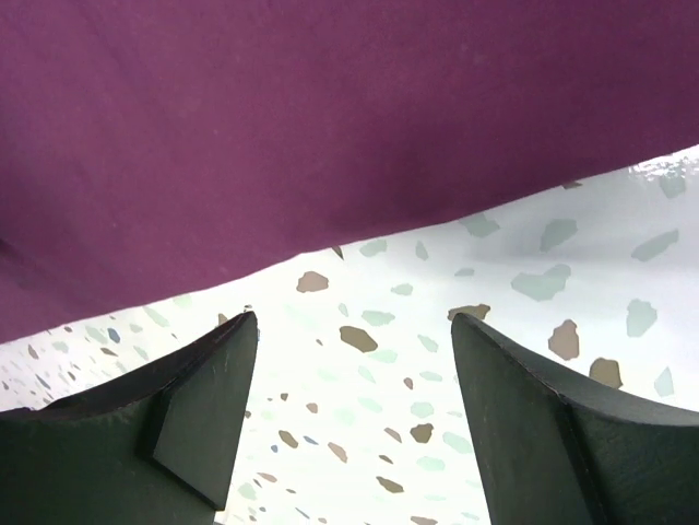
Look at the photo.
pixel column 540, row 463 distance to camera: 3.1 inches
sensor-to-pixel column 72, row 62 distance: 7.7 inches
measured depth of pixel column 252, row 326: 5.7 inches
